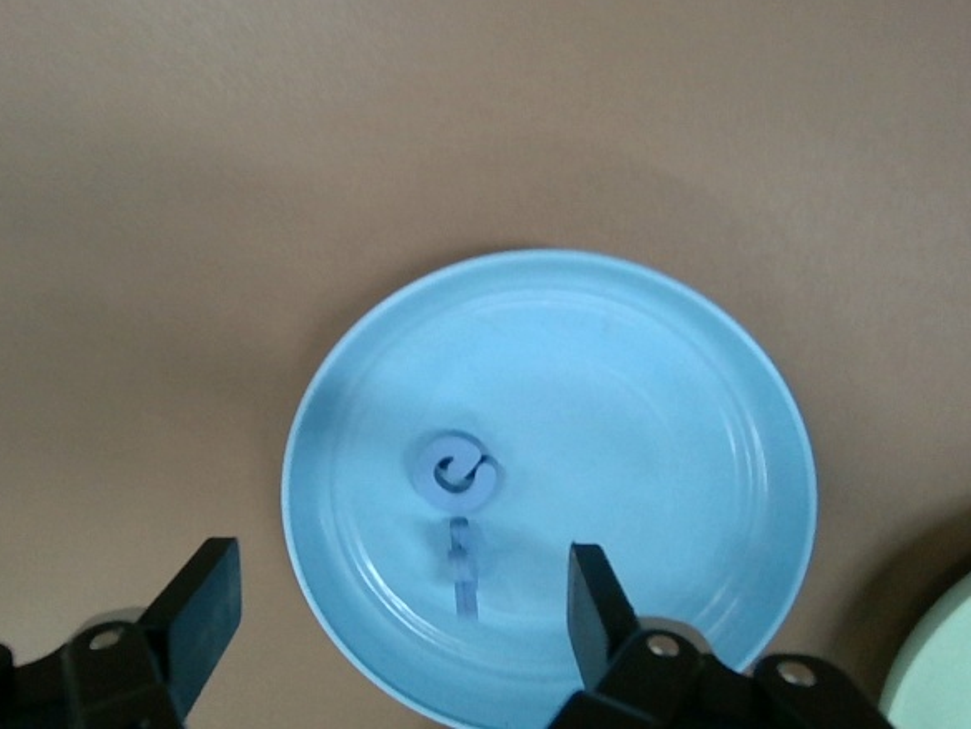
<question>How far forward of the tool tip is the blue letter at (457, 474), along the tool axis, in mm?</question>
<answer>90 mm</answer>
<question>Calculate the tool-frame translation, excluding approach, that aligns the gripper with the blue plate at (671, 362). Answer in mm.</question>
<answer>right 95 mm / up 46 mm</answer>
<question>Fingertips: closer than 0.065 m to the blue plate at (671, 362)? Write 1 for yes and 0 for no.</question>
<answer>0</answer>
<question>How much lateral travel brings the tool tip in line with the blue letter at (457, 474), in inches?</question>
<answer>right 0.6 in</answer>
